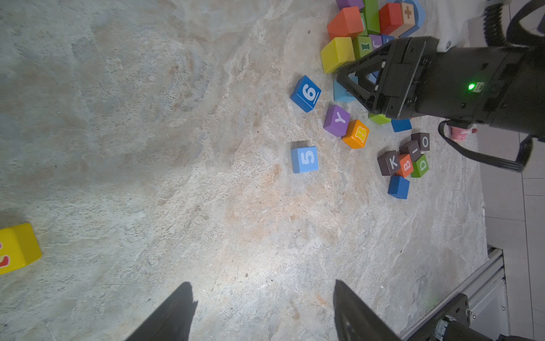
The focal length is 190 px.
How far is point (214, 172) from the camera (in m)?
0.207
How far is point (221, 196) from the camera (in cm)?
21.0
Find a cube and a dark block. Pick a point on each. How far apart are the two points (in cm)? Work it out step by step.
Cube: pixel (305, 94), depth ≈ 23.7 cm
Dark block: pixel (389, 160), depth ≈ 30.4 cm
Difference across the image ≈ 16.4 cm
Depth difference = 30.4 − 23.7 = 6.7 cm
Total distance = √(difference across the image² + depth difference²) = √(16.4² + 6.7²) = 17.7 cm
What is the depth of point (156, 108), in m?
0.184
